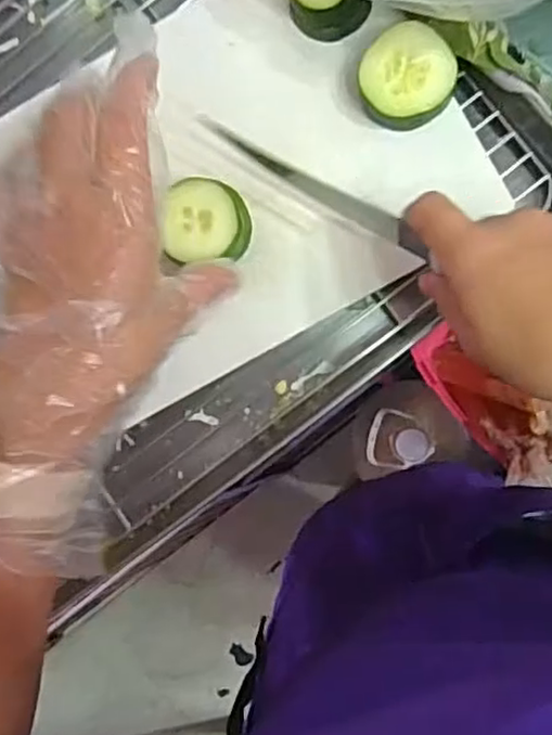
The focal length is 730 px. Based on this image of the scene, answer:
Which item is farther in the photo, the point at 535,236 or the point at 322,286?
the point at 322,286

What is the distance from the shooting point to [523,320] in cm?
25.4

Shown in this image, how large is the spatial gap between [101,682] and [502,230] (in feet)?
4.12

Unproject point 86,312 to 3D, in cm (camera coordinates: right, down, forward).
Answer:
(-6.8, -1.9, 26.6)

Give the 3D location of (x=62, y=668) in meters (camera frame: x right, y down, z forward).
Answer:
(-0.382, 0.540, 1.290)

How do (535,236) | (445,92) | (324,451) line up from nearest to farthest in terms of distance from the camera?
(535,236) → (445,92) → (324,451)

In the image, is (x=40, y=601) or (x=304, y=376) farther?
(x=304, y=376)

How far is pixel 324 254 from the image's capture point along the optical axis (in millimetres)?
374

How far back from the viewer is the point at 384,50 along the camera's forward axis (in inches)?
14.20

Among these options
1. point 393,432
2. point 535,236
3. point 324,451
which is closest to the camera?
point 535,236

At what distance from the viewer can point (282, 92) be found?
39.3 centimetres

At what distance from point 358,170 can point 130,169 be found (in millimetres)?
140

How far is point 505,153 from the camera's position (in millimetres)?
378

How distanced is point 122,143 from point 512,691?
9.39 inches

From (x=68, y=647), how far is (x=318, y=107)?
1177 mm

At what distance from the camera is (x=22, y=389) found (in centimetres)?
26.2

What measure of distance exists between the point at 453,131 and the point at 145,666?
1.17m

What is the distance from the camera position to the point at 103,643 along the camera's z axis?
1.30 metres

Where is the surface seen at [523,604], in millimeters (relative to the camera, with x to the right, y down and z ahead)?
(109, 105, 314)

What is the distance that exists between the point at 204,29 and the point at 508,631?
1.092 feet

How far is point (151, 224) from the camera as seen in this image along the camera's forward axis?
28.5 centimetres

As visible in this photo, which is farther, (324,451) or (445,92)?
(324,451)

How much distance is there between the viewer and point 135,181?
0.922ft
